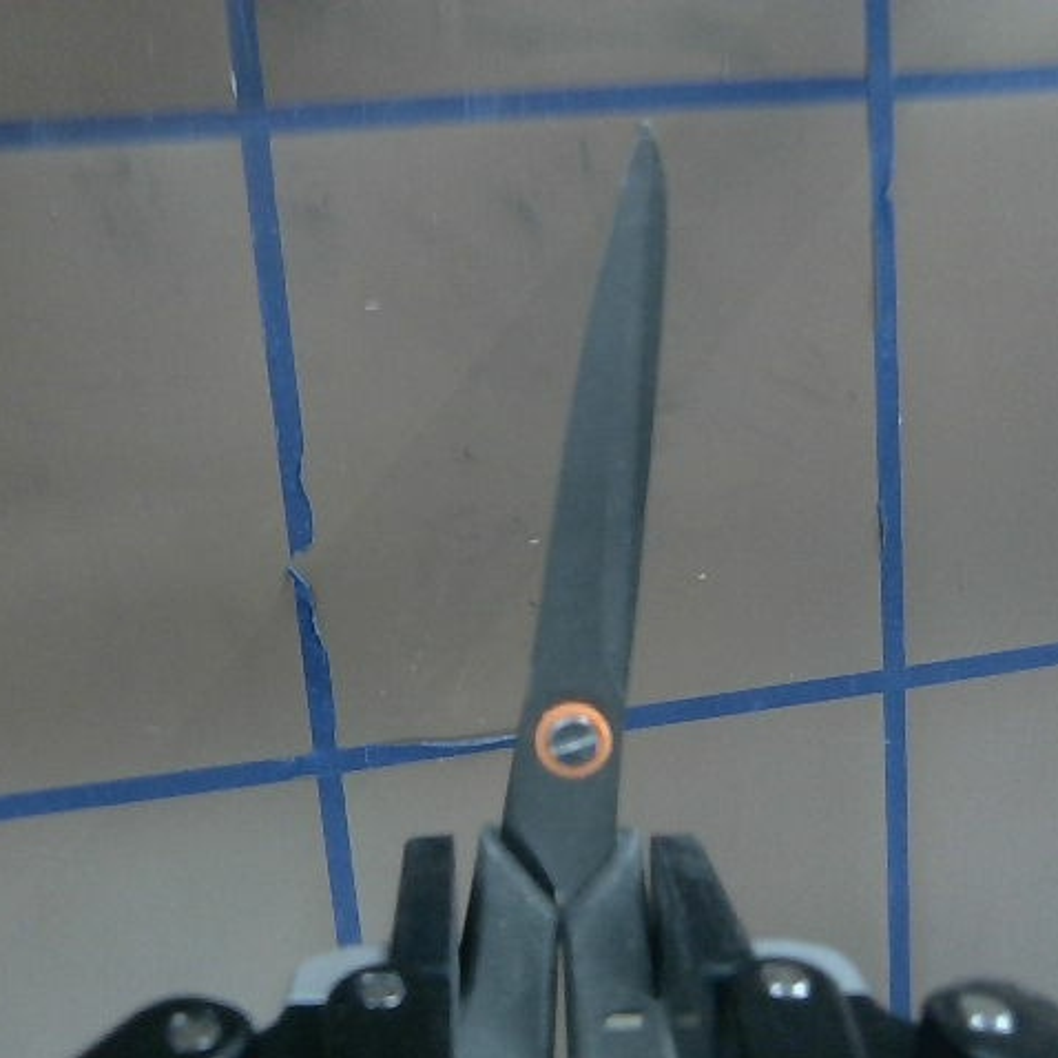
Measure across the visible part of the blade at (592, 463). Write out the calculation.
True span ~ 9.5 cm
Opposite edges: (553, 890), (615, 213)
Span in the image = sqrt((615 - 553)**2 + (890 - 213)**2) = 680 px
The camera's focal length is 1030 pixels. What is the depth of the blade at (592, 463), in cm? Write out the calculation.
Depth = focal length * true span / span in the image = 1030 * 9.5 / 680 = 14.4 cm
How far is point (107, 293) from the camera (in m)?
0.36
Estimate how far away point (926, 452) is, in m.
0.42
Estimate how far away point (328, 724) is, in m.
0.40
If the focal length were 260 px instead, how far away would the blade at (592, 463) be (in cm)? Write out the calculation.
Depth = focal length * true span / span in the image = 260 * 9.5 / 680 = 3.6 cm
